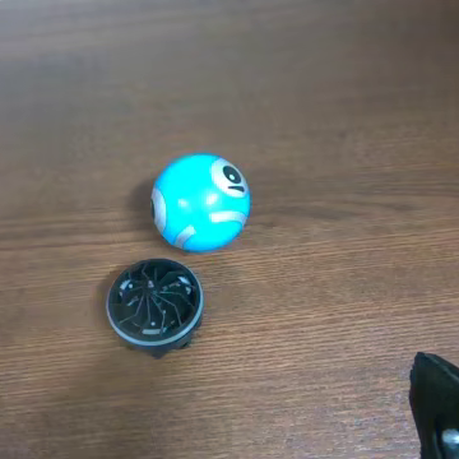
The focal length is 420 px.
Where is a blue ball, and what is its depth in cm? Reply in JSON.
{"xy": [200, 193], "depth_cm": 23.1}
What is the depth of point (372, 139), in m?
0.33
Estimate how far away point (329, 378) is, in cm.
21.8
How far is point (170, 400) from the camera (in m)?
0.21
